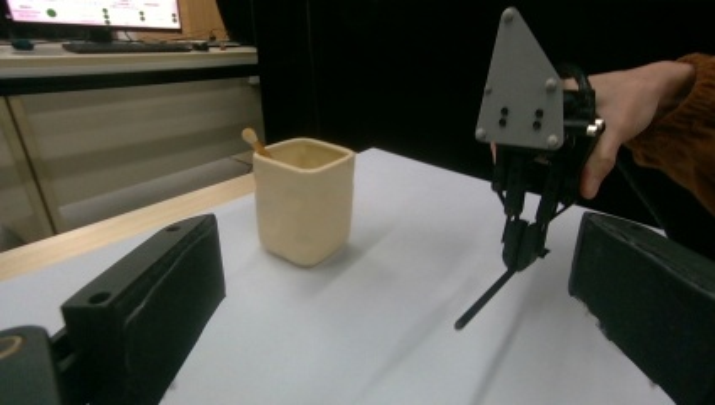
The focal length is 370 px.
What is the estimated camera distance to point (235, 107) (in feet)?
5.686

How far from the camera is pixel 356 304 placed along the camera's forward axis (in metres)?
0.334

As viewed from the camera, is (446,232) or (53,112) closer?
(446,232)

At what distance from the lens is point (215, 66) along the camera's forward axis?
1171mm

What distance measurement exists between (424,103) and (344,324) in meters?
0.871

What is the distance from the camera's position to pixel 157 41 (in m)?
1.693

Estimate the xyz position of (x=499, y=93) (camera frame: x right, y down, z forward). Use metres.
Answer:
(0.093, -0.070, 0.236)

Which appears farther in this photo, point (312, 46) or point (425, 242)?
point (312, 46)

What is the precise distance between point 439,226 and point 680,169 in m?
0.244

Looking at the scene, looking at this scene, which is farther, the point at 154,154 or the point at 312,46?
the point at 154,154

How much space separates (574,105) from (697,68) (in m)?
0.148

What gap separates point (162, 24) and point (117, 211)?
0.799 meters

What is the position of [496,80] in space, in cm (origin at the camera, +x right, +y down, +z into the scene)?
(9.1, -7.9, 23.6)

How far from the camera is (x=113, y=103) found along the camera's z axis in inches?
51.90

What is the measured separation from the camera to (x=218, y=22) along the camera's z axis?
1.836 m

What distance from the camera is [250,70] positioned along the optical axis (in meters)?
1.288

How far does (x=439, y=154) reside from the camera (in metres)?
1.065

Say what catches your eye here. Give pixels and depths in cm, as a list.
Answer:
- cup (304, 203): 33.7 cm
